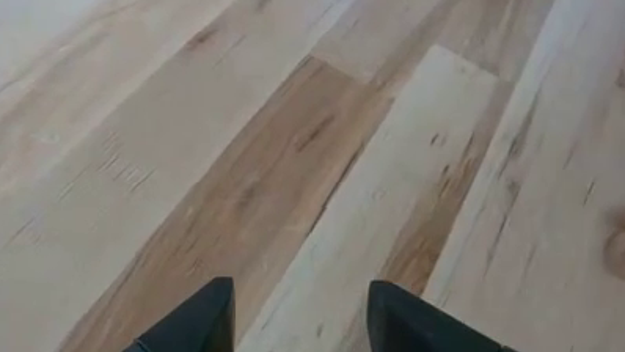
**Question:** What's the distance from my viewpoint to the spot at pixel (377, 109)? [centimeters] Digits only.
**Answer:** 22.5

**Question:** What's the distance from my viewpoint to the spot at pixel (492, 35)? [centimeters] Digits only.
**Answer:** 27.4

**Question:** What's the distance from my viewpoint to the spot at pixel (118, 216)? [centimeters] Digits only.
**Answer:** 16.7

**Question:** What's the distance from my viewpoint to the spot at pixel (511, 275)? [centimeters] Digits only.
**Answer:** 19.3

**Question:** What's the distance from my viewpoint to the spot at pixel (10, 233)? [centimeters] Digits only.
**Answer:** 15.5

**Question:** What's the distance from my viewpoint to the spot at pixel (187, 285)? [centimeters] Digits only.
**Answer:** 16.0

